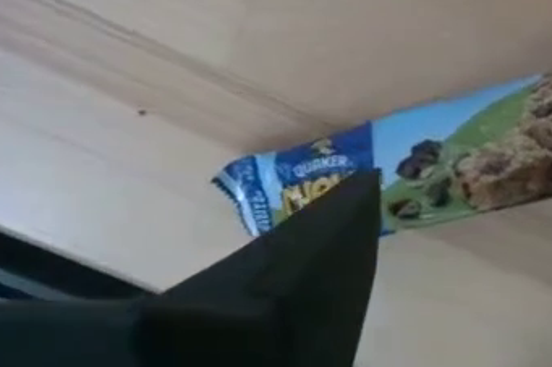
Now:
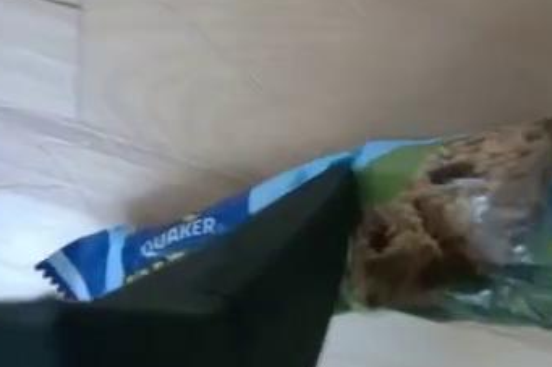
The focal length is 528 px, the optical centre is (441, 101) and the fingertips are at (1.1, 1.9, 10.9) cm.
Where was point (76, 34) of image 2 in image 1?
[243, 9]
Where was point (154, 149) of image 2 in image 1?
[277, 97]
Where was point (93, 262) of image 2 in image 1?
[249, 179]
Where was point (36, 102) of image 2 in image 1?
[200, 53]
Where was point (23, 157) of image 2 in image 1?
[178, 91]
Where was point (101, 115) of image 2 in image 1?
[244, 68]
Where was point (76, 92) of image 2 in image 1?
[231, 49]
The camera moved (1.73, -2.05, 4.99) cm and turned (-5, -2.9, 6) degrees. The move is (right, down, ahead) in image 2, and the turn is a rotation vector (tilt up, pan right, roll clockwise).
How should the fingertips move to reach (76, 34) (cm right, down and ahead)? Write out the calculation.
Same point in image 1: (243, 9)
Lens distortion: small
Corrected for the turn = (243, 9) rotated by (5, 2.9, -6) degrees = (259, -17)
Shift in x = 259 - 76 = 183 px
Pixels from centre = 259 - 441 = -182 px
Depth = (focal length · move right - pixels from centre · move ahead) / shift = (528 · 1.73 - (-182) · 4.99) / 183 = (913.44 - (-908.18)) / 183 = 1821.62 / 183 = 10.0 cm
Right of the camera = (x - centre x) · depth / focal length = (76 - 441) · 10.0 / 528 = -6.9 cm
Down from the camera = (y - centre y) · depth / focal length = (34 - 101) · 10.0 / 528 = -1.3 cm
From the fingertips = (right, down, depth) - fingertips = (-6.9, -1.3, 10.0) - (1.1, 1.9, 10.9) = (-8.0, -3.2, -0.9) cm
Is that point where the fingertips would close? no
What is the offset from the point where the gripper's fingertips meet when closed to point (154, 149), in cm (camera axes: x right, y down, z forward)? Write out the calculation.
Same point in image 1: (277, 97)
Lens distortion: small
Corrected for the turn = (277, 97) rotated by (5, 2.9, -6) degrees = (303, 67)
Shift in x = 303 - 154 = 149 px
Pixels from centre = 303 - 441 = -138 px
Depth = (focal length · move right - pixels from centre · move ahead) / shift = (528 · 1.73 - (-138) · 4.99) / 149 = (913.44 - (-688.62)) / 149 = 1602.06 / 149 = 10.8 cm
Right of the camera = (x - centre x) · depth / focal length = (154 - 441) · 10.8 / 528 = -5.9 cm
Down from the camera = (y - centre y) · depth / focal length = (149 - 101) · 10.8 / 528 = 1.0 cm
From the fingertips = (right, down, depth) - fingertips = (-5.9, 1.0, 10.8) - (1.1, 1.9, 10.9) = (-7.0, -0.9, -0.1) cm
Is that point where the fingertips would close? no
